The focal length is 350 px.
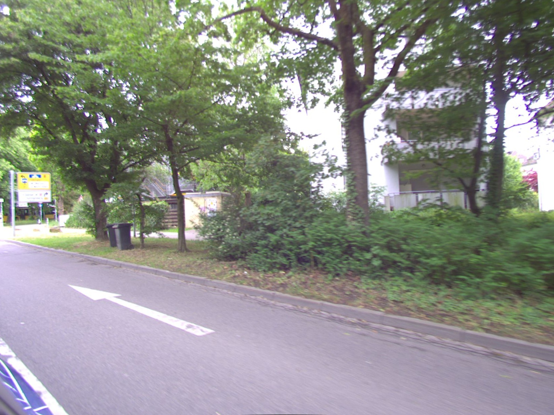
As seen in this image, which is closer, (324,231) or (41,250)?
(324,231)

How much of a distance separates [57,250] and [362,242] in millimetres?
14279

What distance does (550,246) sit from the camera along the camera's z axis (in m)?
4.31

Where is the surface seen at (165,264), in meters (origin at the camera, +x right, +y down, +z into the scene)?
(-3.19, 1.57, 10.00)

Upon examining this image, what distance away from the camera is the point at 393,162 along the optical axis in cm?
1956

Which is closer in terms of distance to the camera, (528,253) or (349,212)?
(528,253)

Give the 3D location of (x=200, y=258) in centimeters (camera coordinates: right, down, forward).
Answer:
(-236, 154, 1077)

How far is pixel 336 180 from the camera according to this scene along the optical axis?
8.18 metres

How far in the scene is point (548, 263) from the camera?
428 centimetres

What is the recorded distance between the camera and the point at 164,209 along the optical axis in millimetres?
24787

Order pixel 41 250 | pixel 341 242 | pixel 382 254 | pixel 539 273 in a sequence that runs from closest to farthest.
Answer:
1. pixel 539 273
2. pixel 382 254
3. pixel 341 242
4. pixel 41 250

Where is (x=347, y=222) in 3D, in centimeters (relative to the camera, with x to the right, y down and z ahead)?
(132, 27, 643)

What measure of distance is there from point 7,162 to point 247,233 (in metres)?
49.8

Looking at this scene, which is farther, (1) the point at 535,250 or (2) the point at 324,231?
(2) the point at 324,231

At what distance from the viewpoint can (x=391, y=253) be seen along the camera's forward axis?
18.3 ft

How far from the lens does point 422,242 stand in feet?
18.6

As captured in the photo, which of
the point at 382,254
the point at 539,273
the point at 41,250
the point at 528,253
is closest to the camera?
the point at 539,273

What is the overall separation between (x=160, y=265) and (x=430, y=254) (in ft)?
23.9

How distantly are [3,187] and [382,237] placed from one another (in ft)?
163

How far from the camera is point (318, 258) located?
6342 mm

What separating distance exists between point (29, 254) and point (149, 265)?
8637 mm

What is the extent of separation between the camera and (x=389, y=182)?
1979cm

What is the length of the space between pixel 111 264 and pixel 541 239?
10.6 m
